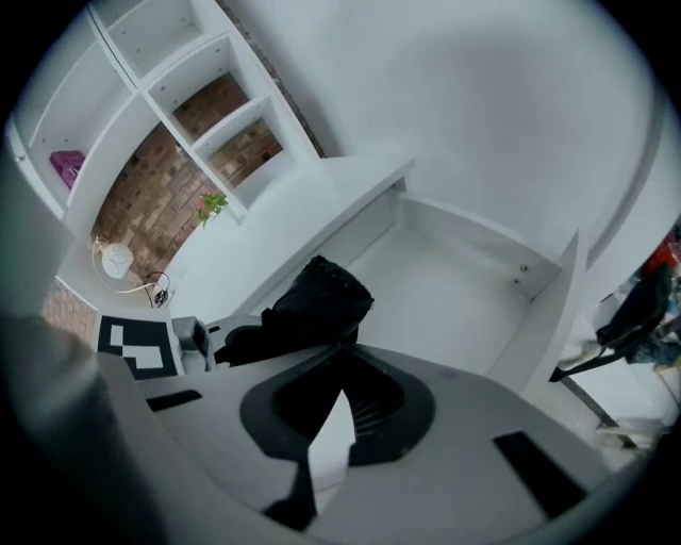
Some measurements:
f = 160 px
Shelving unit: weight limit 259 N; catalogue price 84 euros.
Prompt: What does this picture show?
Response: A fisheye view from a gripper shows a white desk with an open, empty-looking drawer, white shelves, a patch of brick-patterned wall and a small green plant.

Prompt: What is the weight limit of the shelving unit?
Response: The shelving unit's weight limit is 259 N.

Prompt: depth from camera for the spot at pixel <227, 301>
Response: 0.224 metres.

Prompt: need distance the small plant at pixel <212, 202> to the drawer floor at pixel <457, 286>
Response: 0.621 metres.

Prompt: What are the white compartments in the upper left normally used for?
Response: Storing or displaying things

